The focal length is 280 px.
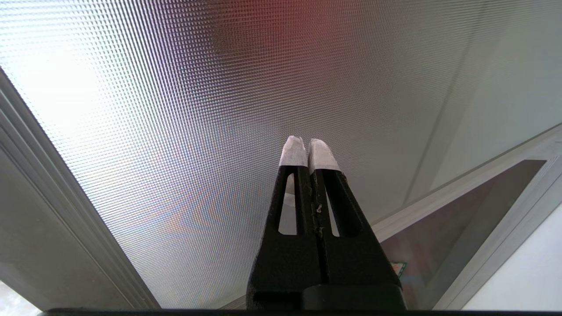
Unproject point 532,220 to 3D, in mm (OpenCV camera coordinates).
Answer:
(429, 103, 480)

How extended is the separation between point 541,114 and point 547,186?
0.465 feet

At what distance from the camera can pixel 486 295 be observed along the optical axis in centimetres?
61.8

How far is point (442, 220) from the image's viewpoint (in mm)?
511

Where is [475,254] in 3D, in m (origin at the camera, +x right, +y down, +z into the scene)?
(0.395, 0.193, 0.573)

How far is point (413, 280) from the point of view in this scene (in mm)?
664

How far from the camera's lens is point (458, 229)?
52.3 centimetres

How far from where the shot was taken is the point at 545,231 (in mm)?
473

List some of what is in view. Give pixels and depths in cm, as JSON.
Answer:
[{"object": "door", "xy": [461, 206], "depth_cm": 48.3}]

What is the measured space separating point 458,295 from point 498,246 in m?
0.209

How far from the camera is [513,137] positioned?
0.388 meters

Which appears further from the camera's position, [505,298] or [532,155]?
[505,298]

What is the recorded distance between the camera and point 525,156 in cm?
40.5

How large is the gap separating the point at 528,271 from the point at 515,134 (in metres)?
0.298

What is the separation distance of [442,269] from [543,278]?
0.169 metres

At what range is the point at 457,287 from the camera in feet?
2.193
